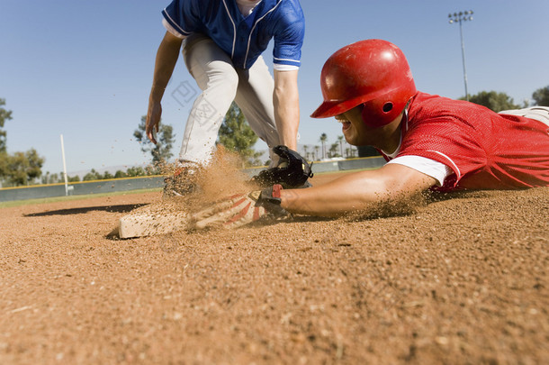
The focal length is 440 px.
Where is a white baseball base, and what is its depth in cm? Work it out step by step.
Position in the image: (150, 222)
Edge pixels: (109, 234), (187, 216)
Span in pixels = √((187 - 109)² + (234 - 216)²) = 80 px
Physical span ≈ 21.5 cm
Depth = focal length · physical span / span in pixels = 440 · 21.5 / 80 = 118.2 cm
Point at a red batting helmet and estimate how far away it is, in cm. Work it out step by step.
Position in the image: (366, 82)
Edge pixels: (322, 89), (411, 74)
Span in pixels = √((411 - 322)² + (89 - 74)²) = 90 px
Physical span ≈ 25.6 cm
Depth = focal length · physical span / span in pixels = 440 · 25.6 / 90 = 125.2 cm
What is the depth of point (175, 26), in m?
1.493
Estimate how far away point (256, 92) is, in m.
1.725
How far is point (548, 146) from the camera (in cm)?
132.1
